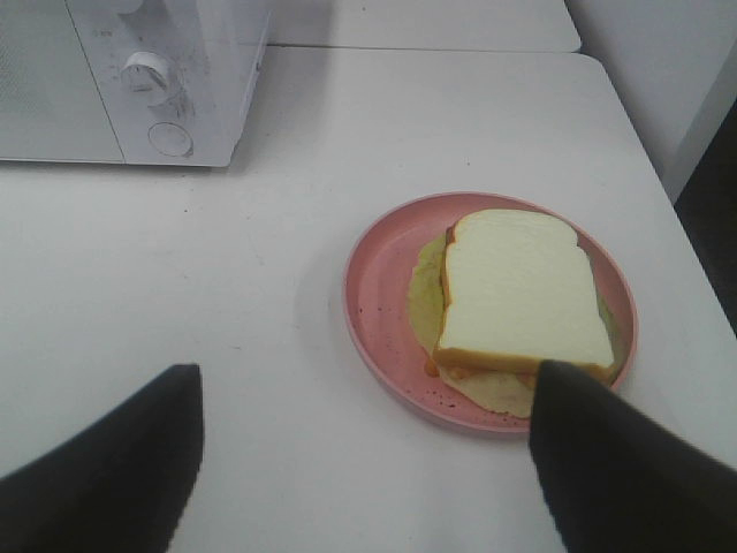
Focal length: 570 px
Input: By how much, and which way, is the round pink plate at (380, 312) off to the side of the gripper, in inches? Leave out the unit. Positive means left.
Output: -0.6
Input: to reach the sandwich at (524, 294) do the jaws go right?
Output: Yes
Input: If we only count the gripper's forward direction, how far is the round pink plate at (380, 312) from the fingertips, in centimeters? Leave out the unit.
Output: 28.0
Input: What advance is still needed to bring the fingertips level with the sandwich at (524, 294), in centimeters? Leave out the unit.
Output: 24.5
